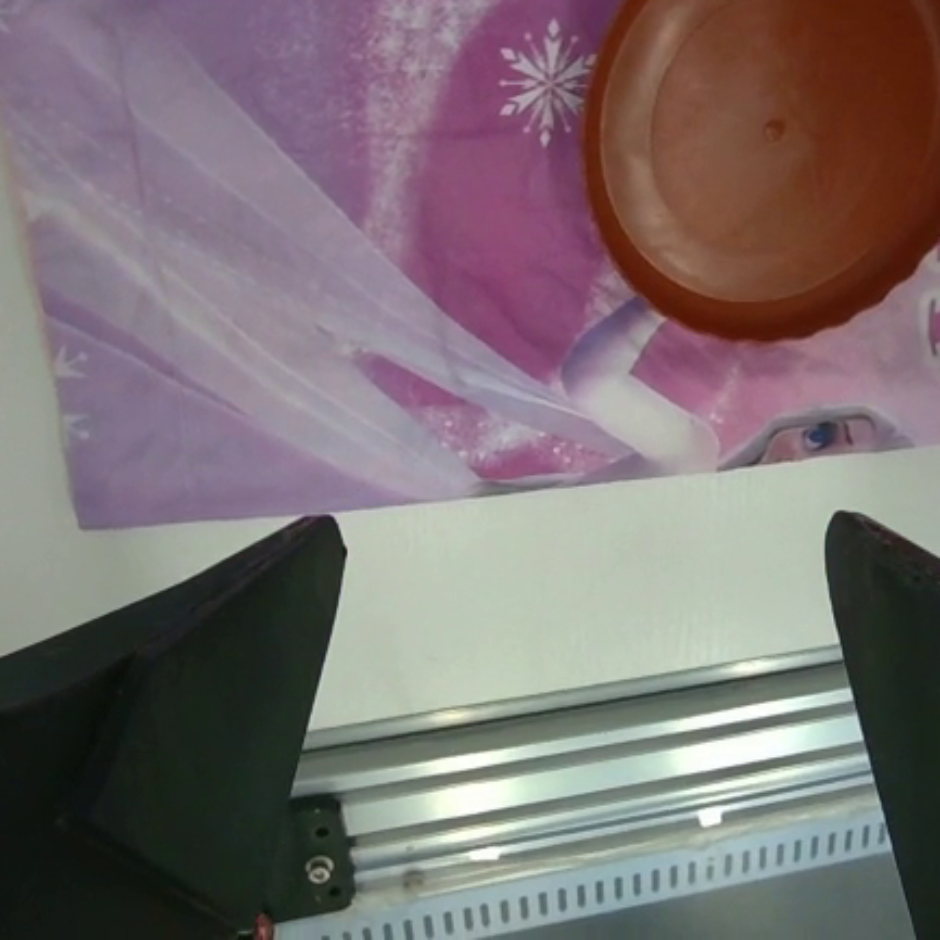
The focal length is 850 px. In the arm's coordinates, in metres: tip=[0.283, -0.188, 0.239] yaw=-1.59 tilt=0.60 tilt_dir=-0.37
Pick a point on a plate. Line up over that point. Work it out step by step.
Plate: pixel (789, 113)
Going straight down, the gripper lands at: (469, 309)
Offset right in the picture ≈ 0.136 m
Offset up in the picture ≈ 0.077 m
Picture right, in the arm's axes = (cos(yaw), sin(yaw)) = (cos(-1.59), sin(-1.59)) = (-0.019, -1.000)
Picture up, in the arm's axes = (-sin(yaw), cos(yaw)) = (1.000, -0.019)
Move = offset right × picture right + offset up × picture up = 0.136 × (-0.019, -1.000) + 0.077 × (1.000, -0.019) = (0.074, -0.137) m
Target = tip + move = (0.283, -0.188) + (0.074, -0.137) = (0.357, -0.325) m
Length of the move = √(0.074² + (-0.137)²) = 0.156 m
Lined up already (within 0.02 m)? 0.156 ≥ 0.02, so no
